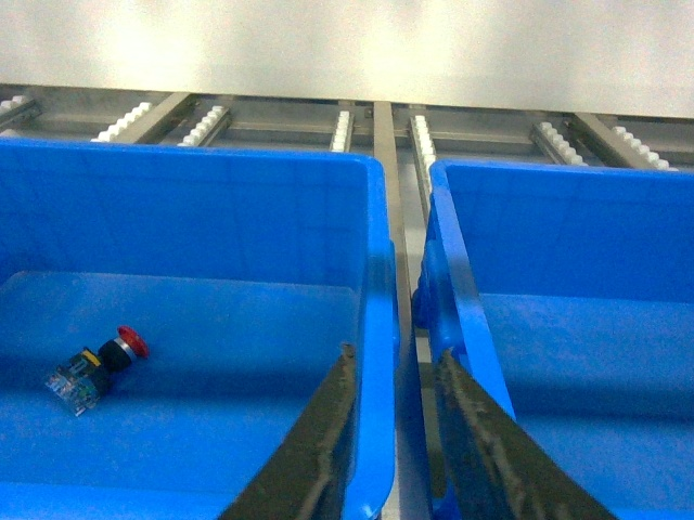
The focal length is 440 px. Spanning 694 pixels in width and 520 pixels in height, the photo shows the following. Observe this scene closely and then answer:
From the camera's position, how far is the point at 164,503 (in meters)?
0.161

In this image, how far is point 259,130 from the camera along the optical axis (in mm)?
980

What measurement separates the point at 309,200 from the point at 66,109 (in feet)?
2.946

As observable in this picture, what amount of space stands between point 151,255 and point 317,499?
46.9 centimetres

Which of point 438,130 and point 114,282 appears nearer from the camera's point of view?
point 114,282

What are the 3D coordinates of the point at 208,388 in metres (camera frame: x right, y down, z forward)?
(-0.131, 0.103, 0.392)

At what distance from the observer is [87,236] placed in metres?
0.461

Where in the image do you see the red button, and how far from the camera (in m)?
(101, 363), 0.373 m

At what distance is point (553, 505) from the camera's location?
0.061 meters

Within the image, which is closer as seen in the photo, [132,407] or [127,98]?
[132,407]

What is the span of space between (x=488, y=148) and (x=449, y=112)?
12.1cm

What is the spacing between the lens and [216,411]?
0.375 metres

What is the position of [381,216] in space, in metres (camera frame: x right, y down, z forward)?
(0.020, -0.045, 0.334)

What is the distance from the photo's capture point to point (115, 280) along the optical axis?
48.8cm

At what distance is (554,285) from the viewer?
1.601 ft

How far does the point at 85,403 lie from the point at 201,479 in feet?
0.413

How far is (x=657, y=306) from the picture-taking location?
0.496m
